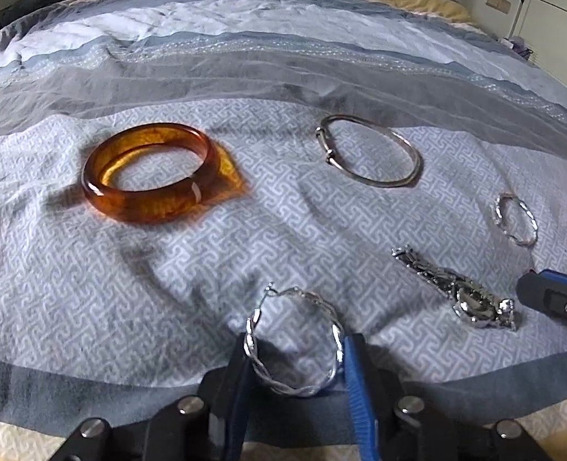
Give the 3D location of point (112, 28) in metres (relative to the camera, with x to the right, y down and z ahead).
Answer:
(-0.287, -0.340, 0.425)

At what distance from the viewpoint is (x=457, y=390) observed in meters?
0.10

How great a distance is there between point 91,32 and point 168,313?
1.824 feet

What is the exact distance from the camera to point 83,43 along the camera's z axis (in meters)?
0.37

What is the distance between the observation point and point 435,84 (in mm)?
312

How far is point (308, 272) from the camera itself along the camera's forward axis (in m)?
0.13

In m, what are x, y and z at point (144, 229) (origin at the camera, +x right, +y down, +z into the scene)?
(-0.061, -0.001, 0.136)

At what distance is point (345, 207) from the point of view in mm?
159

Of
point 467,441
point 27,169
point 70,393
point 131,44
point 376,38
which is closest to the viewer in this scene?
point 467,441

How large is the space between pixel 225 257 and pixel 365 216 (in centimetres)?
6.9

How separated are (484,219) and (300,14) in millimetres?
543

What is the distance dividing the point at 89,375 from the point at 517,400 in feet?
0.53

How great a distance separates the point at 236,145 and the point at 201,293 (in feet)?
0.32

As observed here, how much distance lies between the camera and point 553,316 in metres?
0.12

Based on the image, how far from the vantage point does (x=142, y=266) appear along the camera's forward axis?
122 mm

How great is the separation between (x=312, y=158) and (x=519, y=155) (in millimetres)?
188

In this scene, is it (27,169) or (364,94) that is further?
(364,94)

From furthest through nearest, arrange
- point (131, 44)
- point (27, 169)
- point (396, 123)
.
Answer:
1. point (131, 44)
2. point (396, 123)
3. point (27, 169)

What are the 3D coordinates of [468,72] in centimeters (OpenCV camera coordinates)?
(26.5, -23.9, 39.4)

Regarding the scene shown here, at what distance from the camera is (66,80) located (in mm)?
265

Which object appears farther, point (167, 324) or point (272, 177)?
point (272, 177)

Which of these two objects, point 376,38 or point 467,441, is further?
point 376,38

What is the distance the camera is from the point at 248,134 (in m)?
0.19
